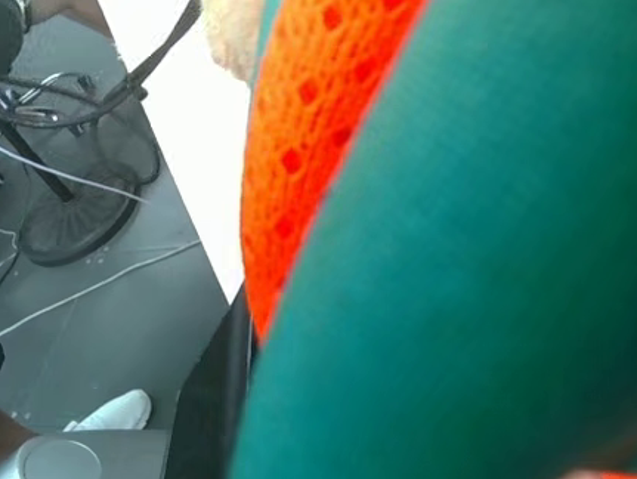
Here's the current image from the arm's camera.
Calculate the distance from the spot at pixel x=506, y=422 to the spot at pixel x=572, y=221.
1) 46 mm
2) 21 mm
2
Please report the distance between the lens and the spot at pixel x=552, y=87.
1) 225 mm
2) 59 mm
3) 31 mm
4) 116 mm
2
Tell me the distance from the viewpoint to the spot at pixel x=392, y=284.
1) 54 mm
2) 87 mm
1
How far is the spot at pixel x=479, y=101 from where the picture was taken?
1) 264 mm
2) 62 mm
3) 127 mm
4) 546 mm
2
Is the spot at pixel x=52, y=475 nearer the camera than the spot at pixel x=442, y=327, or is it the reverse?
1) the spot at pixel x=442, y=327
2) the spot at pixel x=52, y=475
1
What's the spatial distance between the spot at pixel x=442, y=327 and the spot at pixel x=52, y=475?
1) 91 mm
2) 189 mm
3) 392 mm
3
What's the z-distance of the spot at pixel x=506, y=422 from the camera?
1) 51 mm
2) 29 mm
1
